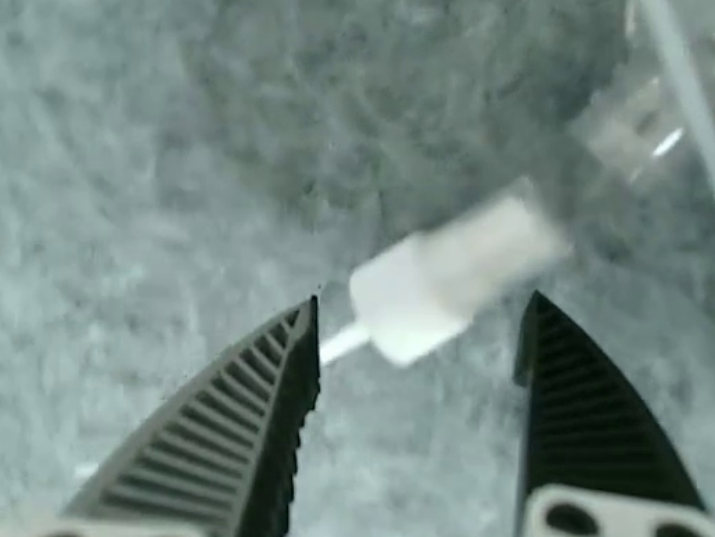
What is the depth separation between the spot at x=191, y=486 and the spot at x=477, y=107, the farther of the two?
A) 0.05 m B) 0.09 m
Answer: A
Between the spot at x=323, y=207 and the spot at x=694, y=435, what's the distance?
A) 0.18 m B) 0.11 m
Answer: B
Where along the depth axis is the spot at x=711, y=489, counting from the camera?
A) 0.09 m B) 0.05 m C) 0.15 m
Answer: C
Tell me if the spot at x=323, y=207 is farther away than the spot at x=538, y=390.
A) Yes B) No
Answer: A
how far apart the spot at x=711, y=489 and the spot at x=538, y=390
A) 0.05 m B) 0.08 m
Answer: B
